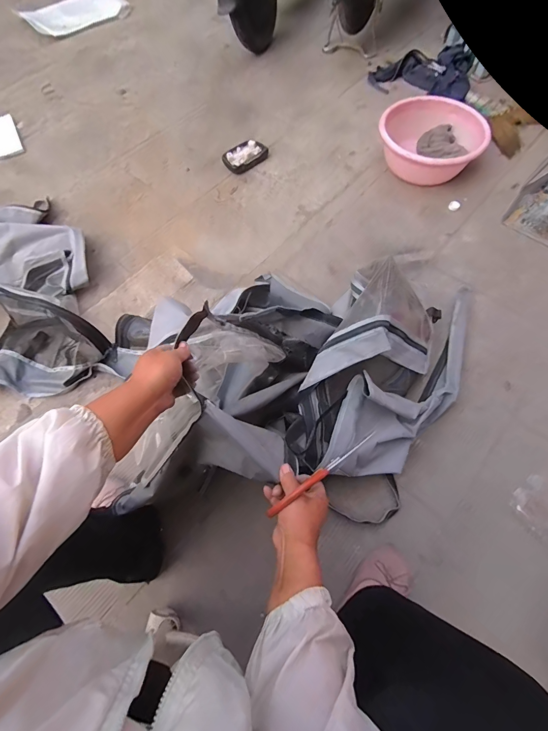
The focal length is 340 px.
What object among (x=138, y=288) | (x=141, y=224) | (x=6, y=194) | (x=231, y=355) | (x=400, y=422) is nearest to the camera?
(x=231, y=355)

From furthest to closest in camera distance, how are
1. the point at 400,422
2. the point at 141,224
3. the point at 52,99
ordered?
the point at 52,99, the point at 141,224, the point at 400,422

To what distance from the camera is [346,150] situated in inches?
50.97

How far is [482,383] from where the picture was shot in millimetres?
844

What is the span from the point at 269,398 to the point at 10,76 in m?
2.022

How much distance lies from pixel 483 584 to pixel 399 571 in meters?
0.161

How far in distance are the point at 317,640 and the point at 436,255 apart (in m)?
1.028

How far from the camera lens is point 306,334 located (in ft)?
2.188

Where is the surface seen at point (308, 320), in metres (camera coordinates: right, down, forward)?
(0.067, -0.089, 0.669)

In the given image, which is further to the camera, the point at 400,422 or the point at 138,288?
the point at 138,288

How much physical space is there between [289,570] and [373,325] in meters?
0.424

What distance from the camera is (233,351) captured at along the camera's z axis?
21.98 inches

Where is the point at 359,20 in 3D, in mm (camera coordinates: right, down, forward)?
(392, -1576, 1550)

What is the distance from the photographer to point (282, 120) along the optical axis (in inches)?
55.24

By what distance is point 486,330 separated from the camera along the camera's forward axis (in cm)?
92.5

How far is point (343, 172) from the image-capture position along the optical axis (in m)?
1.233

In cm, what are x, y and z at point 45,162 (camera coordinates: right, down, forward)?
(-90.1, -80.2, 133.9)

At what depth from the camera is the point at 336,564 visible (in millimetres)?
694

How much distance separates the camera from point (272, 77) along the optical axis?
1.561 meters

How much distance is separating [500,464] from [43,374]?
1146 mm

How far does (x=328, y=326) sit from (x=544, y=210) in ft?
3.151

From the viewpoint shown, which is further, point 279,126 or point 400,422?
point 279,126

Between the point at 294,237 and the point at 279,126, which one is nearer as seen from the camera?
the point at 294,237
